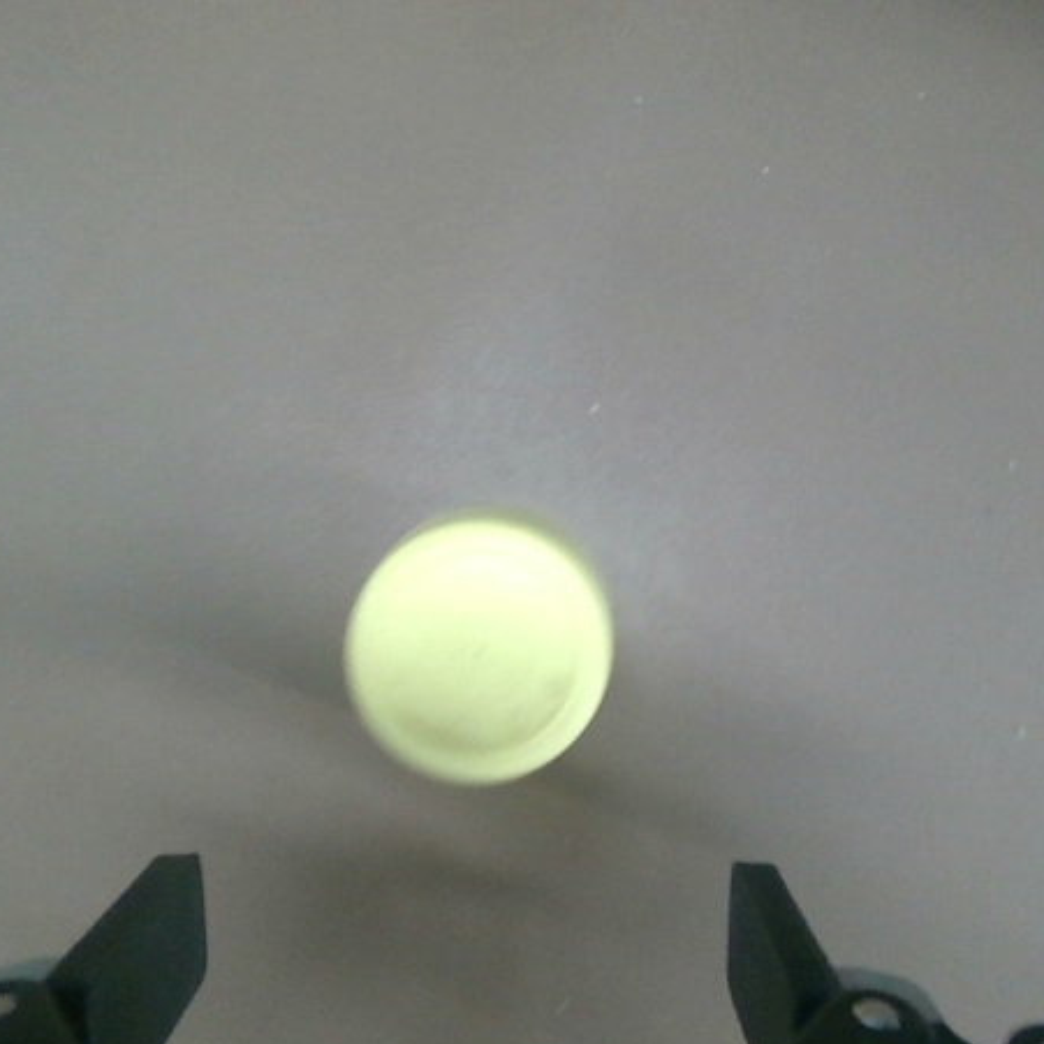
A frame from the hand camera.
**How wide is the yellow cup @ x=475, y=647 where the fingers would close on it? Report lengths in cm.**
Roughly 5.7 cm

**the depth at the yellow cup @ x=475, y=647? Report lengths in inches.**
Roughly 7.4 in

